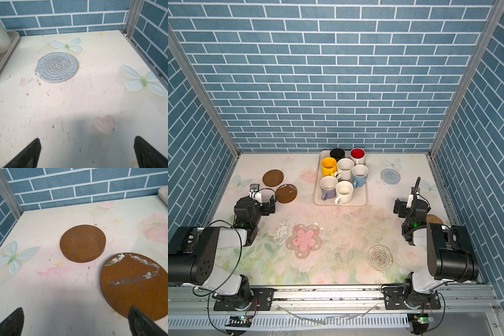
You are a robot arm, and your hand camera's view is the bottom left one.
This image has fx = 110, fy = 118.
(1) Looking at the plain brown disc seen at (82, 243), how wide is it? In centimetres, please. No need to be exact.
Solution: roughly 11 centimetres
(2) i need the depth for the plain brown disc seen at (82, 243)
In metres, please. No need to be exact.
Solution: roughly 0.25 metres
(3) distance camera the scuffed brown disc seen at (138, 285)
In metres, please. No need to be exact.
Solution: roughly 0.17 metres
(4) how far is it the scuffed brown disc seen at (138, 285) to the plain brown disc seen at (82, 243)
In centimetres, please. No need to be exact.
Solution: roughly 13 centimetres
